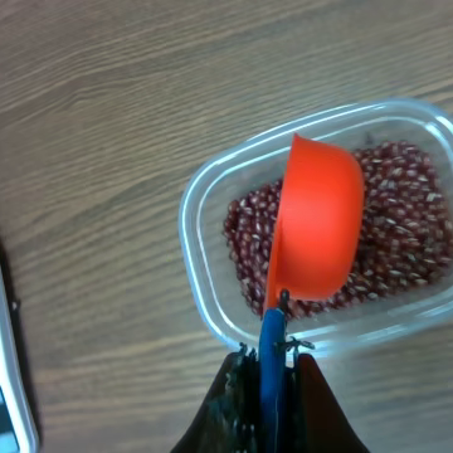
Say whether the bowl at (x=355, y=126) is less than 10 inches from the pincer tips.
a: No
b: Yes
b: Yes
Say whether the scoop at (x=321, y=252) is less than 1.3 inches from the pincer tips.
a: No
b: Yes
a: No
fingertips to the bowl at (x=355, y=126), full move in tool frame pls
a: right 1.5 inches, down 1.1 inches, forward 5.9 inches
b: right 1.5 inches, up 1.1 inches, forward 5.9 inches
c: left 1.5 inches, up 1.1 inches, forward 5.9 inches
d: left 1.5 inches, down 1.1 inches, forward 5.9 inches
b: right 1.5 inches, up 1.1 inches, forward 5.9 inches
